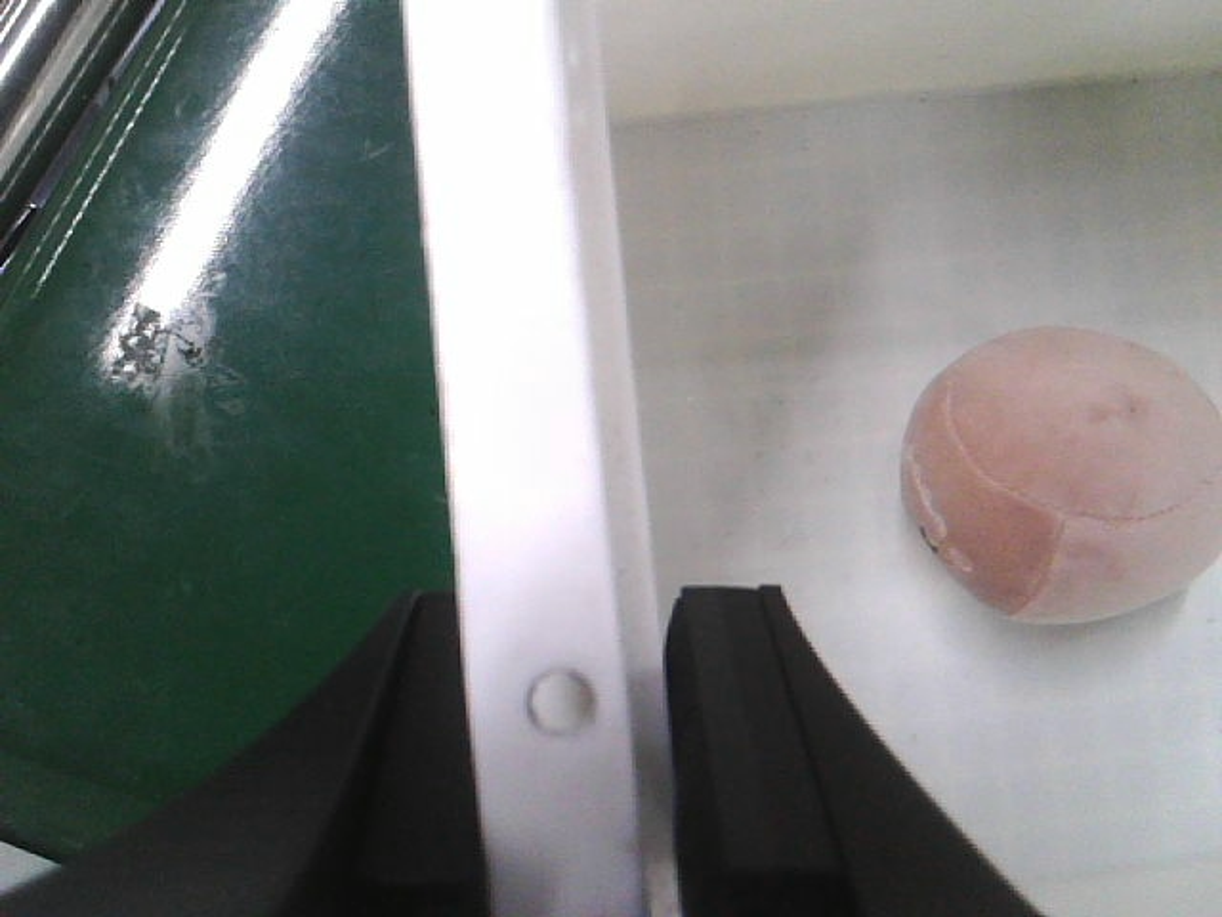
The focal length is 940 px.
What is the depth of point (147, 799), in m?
0.30
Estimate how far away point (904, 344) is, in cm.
30.2
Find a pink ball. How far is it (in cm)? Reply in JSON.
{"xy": [1062, 469], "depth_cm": 21.9}
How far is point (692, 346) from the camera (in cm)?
29.8
